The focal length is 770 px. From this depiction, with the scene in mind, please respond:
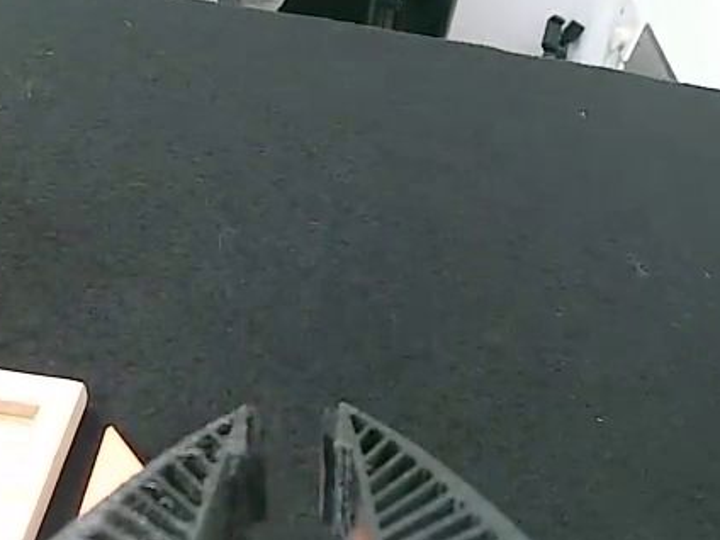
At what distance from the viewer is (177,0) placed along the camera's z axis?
1.233ft

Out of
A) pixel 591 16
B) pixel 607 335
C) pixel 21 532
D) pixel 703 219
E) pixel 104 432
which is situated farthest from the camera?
pixel 591 16

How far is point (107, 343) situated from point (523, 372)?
133 millimetres

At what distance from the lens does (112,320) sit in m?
0.244

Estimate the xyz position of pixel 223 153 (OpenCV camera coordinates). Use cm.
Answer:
(-5.4, -4.6, 30.5)

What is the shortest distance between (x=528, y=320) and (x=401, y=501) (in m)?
0.168

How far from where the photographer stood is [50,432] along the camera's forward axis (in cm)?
20.8

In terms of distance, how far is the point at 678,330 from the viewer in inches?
10.70

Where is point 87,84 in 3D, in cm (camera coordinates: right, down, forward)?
(-11.5, -7.9, 32.4)

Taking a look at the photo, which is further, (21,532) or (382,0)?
(382,0)

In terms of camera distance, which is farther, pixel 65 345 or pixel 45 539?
pixel 65 345

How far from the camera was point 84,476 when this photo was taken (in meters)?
0.208

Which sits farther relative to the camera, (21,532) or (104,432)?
(104,432)

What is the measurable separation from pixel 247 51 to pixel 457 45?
0.102 metres

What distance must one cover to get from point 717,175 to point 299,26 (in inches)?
7.80

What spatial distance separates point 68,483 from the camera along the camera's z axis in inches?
8.11

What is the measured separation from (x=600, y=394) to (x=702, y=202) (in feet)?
0.380

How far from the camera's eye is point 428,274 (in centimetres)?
27.5

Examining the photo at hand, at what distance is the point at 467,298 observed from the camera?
269 millimetres

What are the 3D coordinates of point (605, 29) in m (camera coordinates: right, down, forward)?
(0.264, -0.259, 0.861)

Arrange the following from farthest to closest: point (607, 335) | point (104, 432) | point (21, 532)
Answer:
1. point (607, 335)
2. point (104, 432)
3. point (21, 532)

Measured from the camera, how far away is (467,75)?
362mm

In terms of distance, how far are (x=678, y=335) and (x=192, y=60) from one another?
229mm
